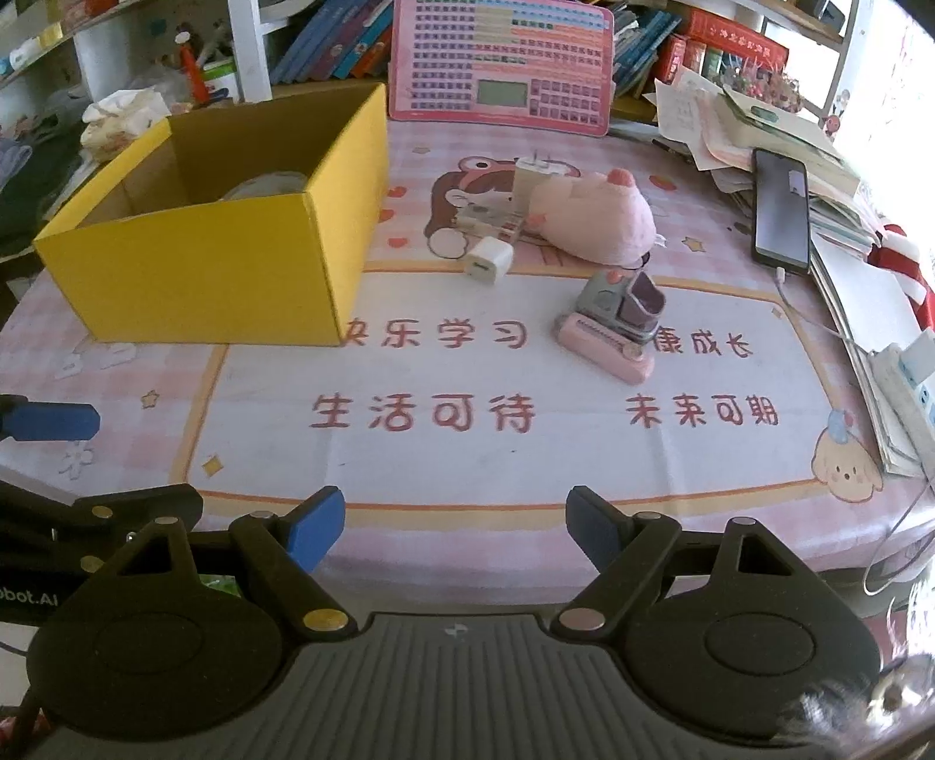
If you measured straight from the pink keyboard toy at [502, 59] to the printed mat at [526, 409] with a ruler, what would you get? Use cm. 52.1 centimetres
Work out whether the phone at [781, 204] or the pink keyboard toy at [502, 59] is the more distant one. the pink keyboard toy
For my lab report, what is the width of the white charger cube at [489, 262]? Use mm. 33 millimetres
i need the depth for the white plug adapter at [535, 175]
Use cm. 35.1 centimetres
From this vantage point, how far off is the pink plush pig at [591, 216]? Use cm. 30.4 centimetres
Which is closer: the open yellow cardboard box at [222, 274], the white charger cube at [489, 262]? the open yellow cardboard box
